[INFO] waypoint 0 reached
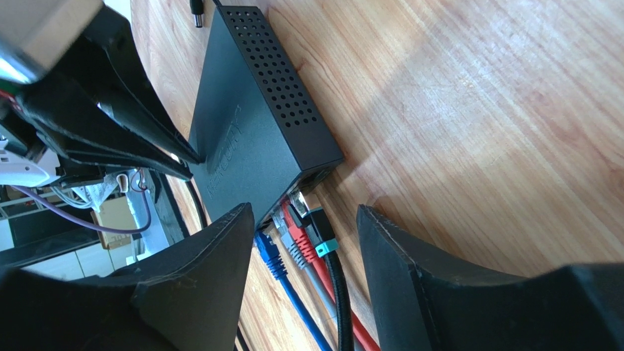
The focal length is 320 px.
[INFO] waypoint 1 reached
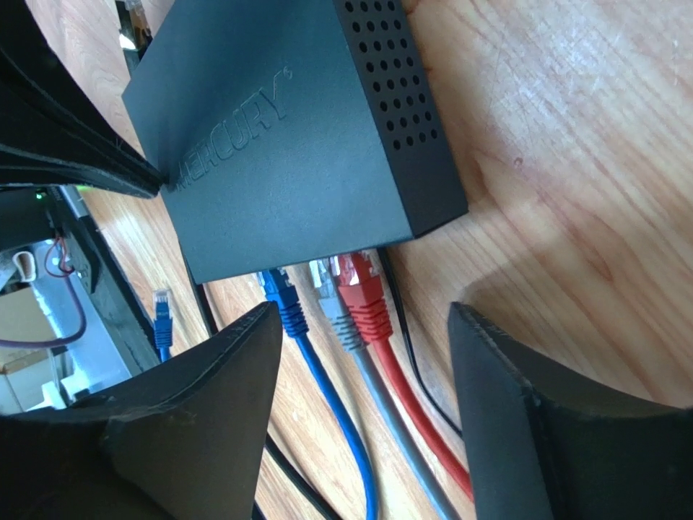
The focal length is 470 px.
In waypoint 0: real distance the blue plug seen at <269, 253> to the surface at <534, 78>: 17.3 centimeters.
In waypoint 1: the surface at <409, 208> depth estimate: 11.6 centimeters.
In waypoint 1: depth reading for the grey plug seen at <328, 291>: 16.4 centimeters.
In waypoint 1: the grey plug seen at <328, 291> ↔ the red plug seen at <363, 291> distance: 1.7 centimeters.
